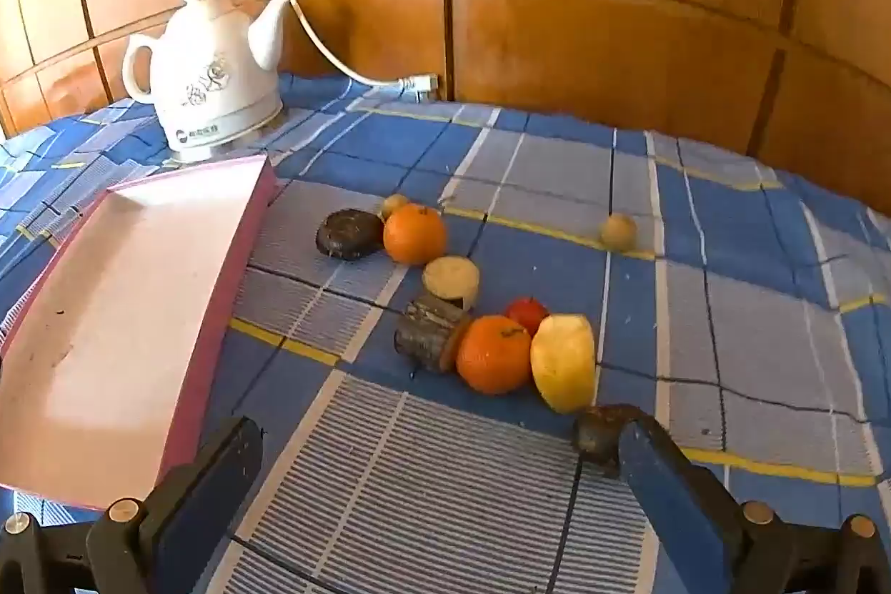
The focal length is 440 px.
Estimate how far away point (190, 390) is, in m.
0.186
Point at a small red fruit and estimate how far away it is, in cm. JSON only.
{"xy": [526, 314], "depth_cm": 23.5}
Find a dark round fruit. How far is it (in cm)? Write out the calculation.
Position in the image: (349, 234)
Endpoints: (317, 230), (381, 238)
Size in pixels = √((381 - 317)² + (238 - 230)²) = 64 px
True size ≈ 4.4 cm
Depth = focal length · true size / size in pixels = 440 · 4.4 / 64 = 30.3 cm
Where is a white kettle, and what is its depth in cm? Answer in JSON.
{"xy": [213, 89], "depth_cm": 37.7}
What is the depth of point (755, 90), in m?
0.374
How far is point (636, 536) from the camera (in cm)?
16.1
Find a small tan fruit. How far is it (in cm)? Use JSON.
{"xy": [618, 230], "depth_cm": 29.5}
